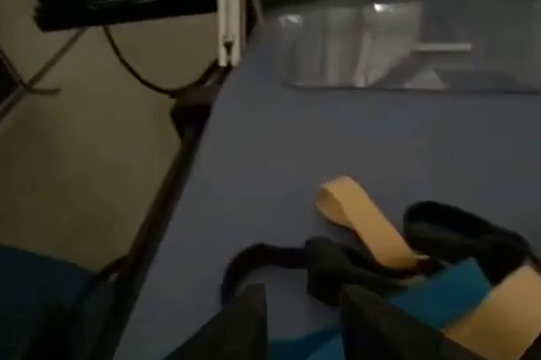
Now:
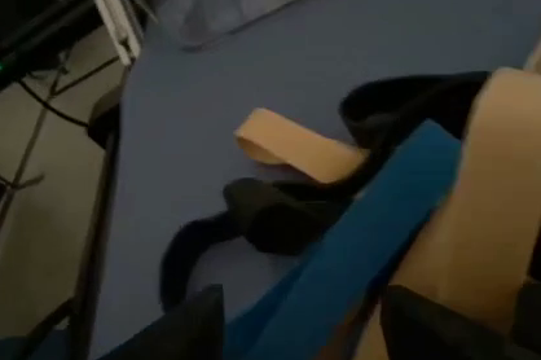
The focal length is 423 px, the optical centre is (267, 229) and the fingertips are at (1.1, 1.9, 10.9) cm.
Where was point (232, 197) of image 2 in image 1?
[309, 246]
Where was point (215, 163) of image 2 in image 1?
[287, 201]
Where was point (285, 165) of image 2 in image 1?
[350, 230]
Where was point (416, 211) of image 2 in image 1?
[444, 311]
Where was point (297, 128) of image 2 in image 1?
[373, 210]
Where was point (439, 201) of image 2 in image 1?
[463, 314]
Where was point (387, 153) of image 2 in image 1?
[437, 266]
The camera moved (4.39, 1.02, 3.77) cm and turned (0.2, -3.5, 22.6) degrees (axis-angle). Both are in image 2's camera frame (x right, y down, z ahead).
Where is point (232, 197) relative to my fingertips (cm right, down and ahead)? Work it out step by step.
In image 1: (309, 246)
Lens distortion: small
Corrected for the turn = (309, 246) rotated by (-0.2, 3.5, -22.6) degrees = (338, 225)
Disparity in x = 338 - 232 = 106 px
Pixels from centre = 338 - 267 = 71 px
Depth = (focal length * move right - pixels from centre * move ahead) / disparity = (423 * 4.39 - 71 * 3.77) / 106 = (1856.97 - 267.67) / 106 = 1589.3 / 106 = 15.0 cm
Right of the camera = (x - centre x) * depth / focal length = (232 - 267) * 15.0 / 423 = -1.2 cm
Down from the camera = (y - centre y) * depth / focal length = (197 - 229) * 15.0 / 423 = -1.1 cm
Offset = (right, down, depth) - fingertips = (-1.2, -1.1, 15.0) - (1.1, 1.9, 10.9) = (-2.3, -3.0, 4.1) cm
Between the fingers? no
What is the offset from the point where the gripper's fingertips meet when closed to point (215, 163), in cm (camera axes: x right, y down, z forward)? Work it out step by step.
In image 1: (287, 201)
Lens distortion: small
Corrected for the turn = (287, 201) rotated by (-0.2, 3.5, -22.6) degrees = (300, 192)
Disparity in x = 300 - 215 = 85 px
Pixels from centre = 300 - 267 = 33 px
Depth = (focal length * move right - pixels from centre * move ahead) / disparity = (423 * 4.39 - 33 * 3.77) / 85 = (1856.97 - 124.41) / 85 = 1732.56 / 85 = 20.4 cm
Right of the camera = (x - centre x) * depth / focal length = (215 - 267) * 20.4 / 423 = -2.5 cm
Down from the camera = (y - centre y) * depth / focal length = (163 - 229) * 20.4 / 423 = -3.2 cm
Offset = (right, down, depth) - fingertips = (-2.5, -3.2, 20.4) - (1.1, 1.9, 10.9) = (-3.6, -5.1, 9.5) cm
Between the fingers? no
